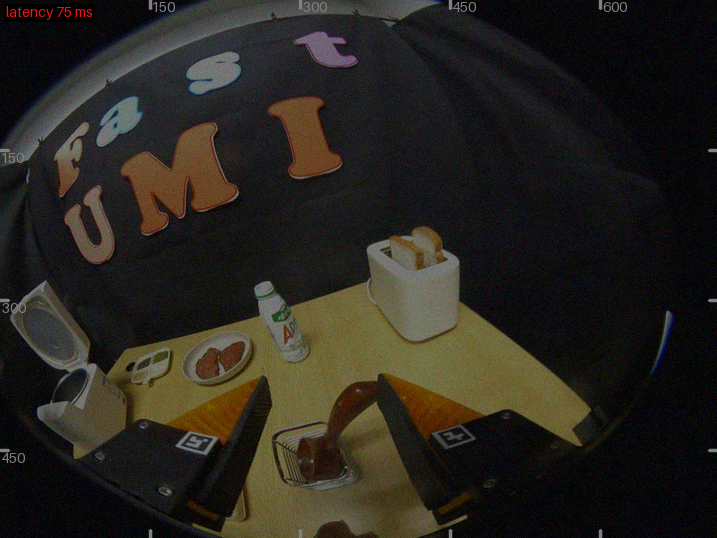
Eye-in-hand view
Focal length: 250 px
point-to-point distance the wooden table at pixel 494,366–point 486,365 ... 16 mm
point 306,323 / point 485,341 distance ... 427 mm
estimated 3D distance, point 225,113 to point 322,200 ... 444 mm
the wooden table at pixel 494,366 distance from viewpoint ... 318 mm
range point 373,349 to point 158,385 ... 578 mm
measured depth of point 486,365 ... 328 mm
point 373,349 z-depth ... 445 mm
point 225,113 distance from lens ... 479 mm
